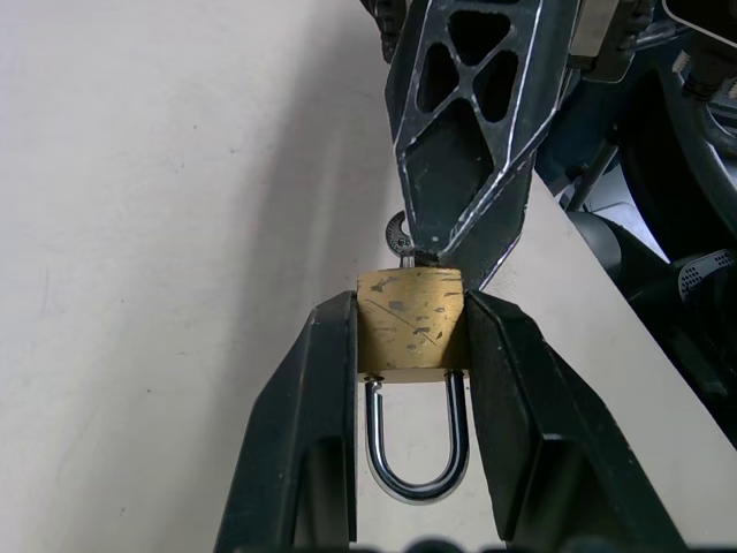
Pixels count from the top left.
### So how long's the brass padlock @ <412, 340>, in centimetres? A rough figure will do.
5 cm

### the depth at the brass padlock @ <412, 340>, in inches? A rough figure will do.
3 in

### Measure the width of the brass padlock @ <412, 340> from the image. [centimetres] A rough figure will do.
2 cm

